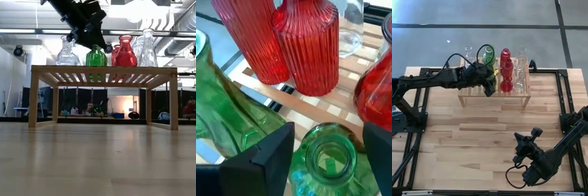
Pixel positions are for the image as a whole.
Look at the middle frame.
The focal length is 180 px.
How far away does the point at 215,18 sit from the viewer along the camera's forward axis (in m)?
2.531

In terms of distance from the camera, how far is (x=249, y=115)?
128 mm

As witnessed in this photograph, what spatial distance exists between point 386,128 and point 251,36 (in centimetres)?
14.8

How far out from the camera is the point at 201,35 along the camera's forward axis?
0.088 metres

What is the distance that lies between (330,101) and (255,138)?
9.3 centimetres

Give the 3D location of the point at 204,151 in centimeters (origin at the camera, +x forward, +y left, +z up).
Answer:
(20.0, 9.4, -5.7)

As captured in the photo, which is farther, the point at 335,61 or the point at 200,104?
the point at 335,61

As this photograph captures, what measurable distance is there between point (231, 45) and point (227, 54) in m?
0.151

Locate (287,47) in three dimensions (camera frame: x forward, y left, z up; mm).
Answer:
(150, 5, 43)

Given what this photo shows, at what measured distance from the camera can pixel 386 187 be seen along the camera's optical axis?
2.91 inches

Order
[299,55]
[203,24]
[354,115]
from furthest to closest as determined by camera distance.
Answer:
[203,24] > [354,115] > [299,55]

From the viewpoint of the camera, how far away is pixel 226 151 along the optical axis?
0.451ft

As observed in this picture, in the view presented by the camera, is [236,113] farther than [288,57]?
No

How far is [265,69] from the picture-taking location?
0.670 feet

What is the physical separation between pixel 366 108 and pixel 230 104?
0.110 meters

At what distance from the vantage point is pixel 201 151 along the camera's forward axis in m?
0.200

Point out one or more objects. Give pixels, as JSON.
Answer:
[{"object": "small round green glass vase", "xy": [327, 160]}]

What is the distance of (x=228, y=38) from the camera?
2197 millimetres
